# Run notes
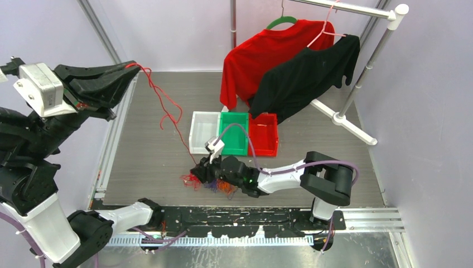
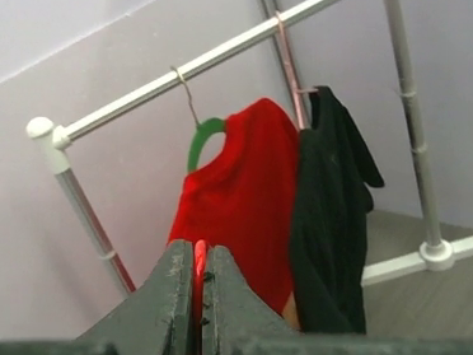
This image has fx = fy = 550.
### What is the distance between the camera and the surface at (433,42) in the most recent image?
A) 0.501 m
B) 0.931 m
B

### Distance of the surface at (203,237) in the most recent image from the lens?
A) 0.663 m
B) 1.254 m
A

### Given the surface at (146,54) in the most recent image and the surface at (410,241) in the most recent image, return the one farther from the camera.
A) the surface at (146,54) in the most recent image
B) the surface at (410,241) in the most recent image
B

